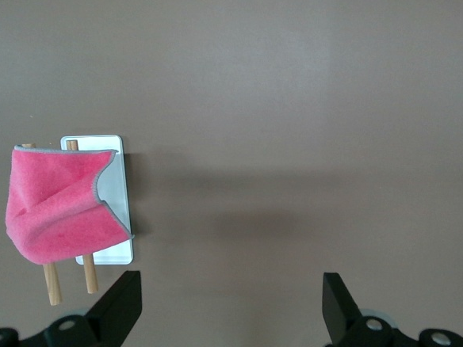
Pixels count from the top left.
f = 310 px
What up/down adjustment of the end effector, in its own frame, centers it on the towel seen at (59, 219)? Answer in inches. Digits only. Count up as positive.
-1.8
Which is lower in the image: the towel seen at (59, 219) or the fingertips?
the fingertips
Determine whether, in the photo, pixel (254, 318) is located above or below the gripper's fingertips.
below
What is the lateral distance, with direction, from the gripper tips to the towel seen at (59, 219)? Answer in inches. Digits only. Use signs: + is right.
-10.3
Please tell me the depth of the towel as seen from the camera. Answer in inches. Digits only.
16.9
